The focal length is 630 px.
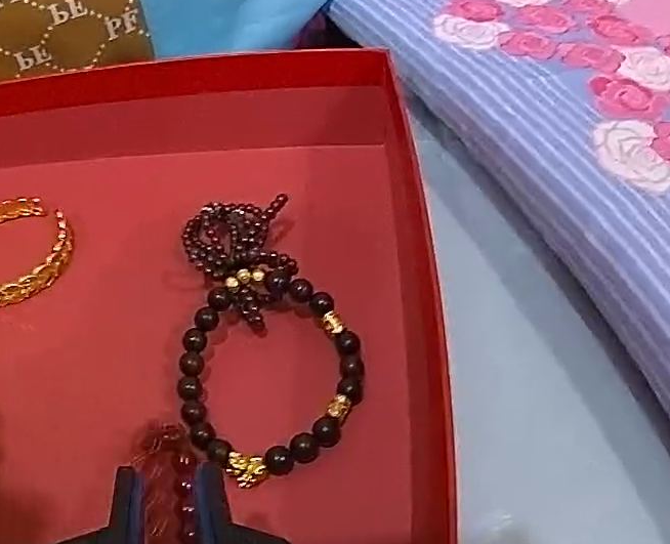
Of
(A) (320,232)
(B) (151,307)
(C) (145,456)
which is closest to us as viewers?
(C) (145,456)

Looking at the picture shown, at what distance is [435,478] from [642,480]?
7.9 cm

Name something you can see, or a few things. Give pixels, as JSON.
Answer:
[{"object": "black bead bracelet", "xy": [270, 361]}]

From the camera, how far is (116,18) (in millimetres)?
289

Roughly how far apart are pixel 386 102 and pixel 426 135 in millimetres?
33

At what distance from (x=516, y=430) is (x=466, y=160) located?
130 millimetres

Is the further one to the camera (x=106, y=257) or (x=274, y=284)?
(x=106, y=257)

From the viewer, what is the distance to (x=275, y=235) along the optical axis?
245mm

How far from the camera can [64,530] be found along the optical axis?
0.161 meters

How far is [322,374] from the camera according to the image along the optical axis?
200 millimetres

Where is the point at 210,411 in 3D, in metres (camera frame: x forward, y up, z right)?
(0.191, -0.043, -0.038)

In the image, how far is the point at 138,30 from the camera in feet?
0.983

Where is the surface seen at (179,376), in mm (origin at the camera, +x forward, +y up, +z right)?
(200, -34, -50)

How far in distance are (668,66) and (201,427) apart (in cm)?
26.2

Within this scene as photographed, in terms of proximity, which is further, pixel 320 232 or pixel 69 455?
pixel 320 232

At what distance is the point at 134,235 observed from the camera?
24.7 centimetres

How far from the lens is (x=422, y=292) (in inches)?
7.22

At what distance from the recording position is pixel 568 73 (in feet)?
0.835
